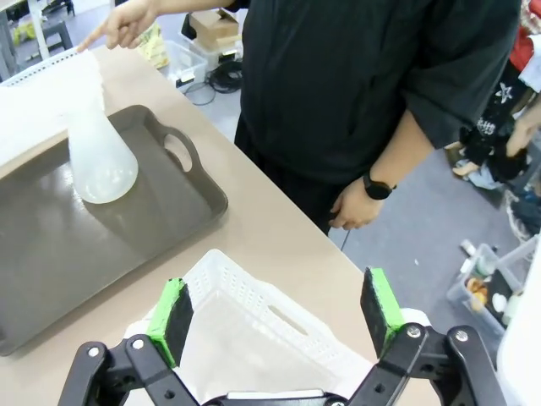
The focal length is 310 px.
| dist the upright flask at pixel column 97, row 156 to the surface at column 67, row 117 | 69 millimetres. |
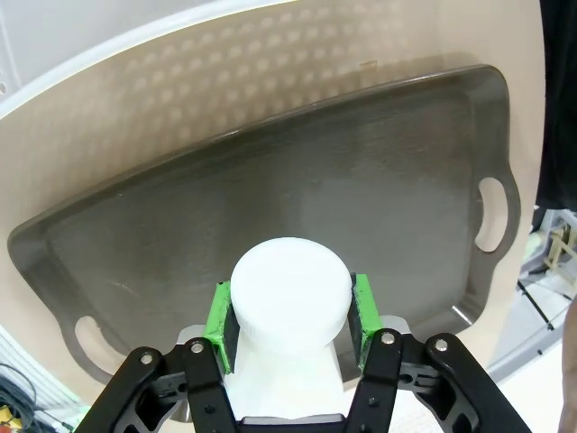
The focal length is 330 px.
| dist the tray at pixel column 271, row 198 to the surface at column 355, row 311 | 120 millimetres. |
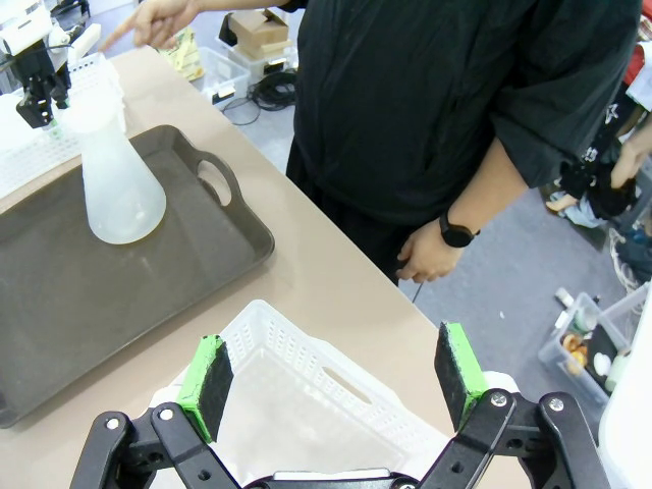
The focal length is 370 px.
| dist the surface at column 618, row 386 to the flask at pixel column 116, row 178 | 701 millimetres. |
